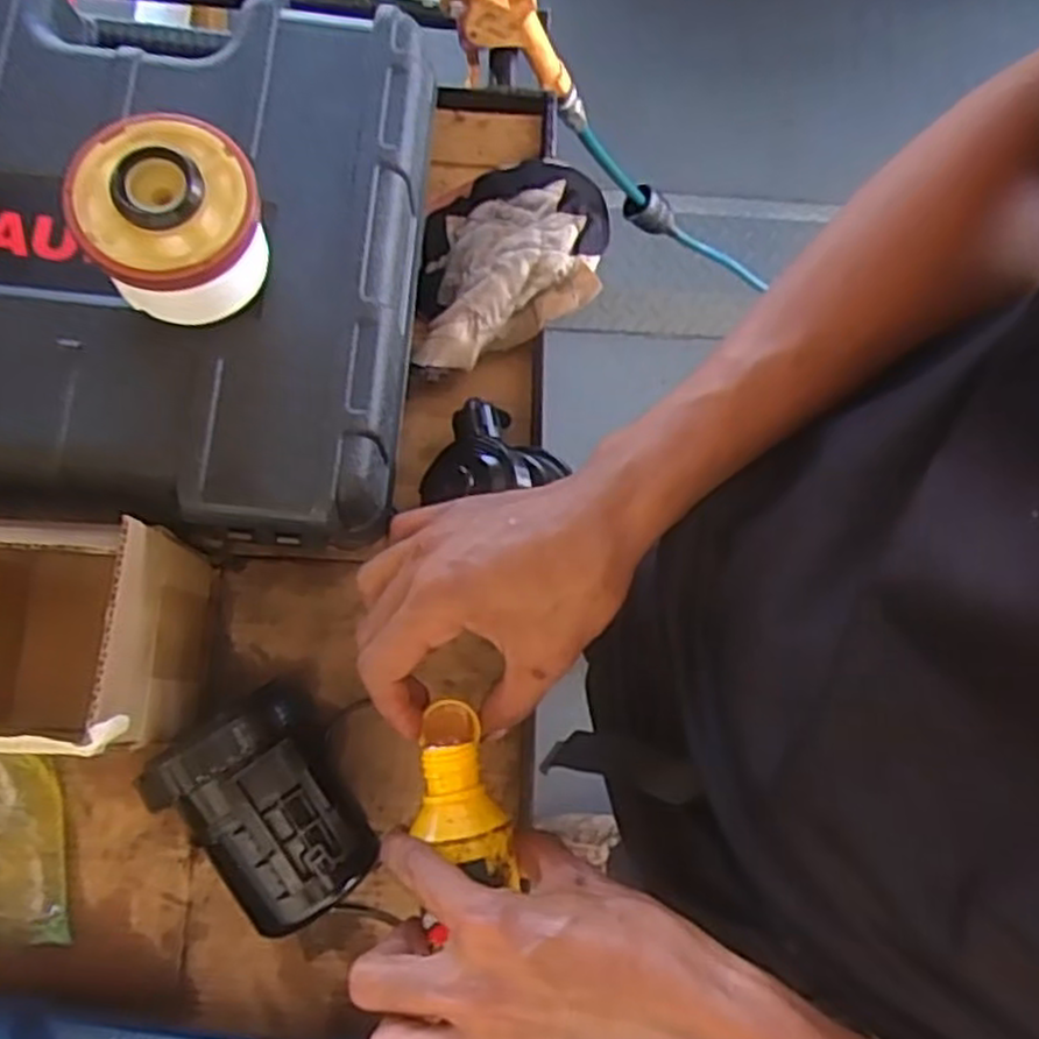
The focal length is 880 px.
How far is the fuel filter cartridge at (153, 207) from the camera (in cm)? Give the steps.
Edges: (167, 113), (167, 323)
Actual size ≈ 9.9 cm
Apparent size = 323 - 113 = 210 px
Depth = focal length · actual size / apparent size = 880 · 9.9 / 210 = 41.5 cm
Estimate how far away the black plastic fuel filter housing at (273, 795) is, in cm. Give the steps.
Edges: (208, 721), (333, 907)
Actual size ≈ 12.4 cm
Apparent size = √((333 - 208)² + (907 - 721)²) = 224 px
Depth = focal length · actual size / apparent size = 880 · 12.4 / 224 = 48.7 cm
